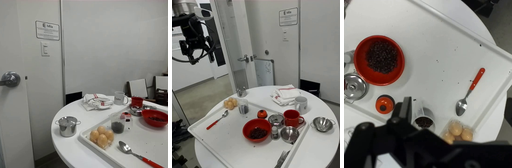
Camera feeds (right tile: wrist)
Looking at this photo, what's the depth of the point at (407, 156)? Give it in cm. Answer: ~10.0 centimetres.
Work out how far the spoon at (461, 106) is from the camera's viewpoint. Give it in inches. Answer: ~25.0 inches.
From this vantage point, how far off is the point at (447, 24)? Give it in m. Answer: ~0.566 metres.
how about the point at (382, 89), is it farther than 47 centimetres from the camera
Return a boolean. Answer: True
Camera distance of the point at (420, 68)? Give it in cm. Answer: ~61.0 centimetres.
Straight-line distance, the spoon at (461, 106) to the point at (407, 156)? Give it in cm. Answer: ~55.3 centimetres.
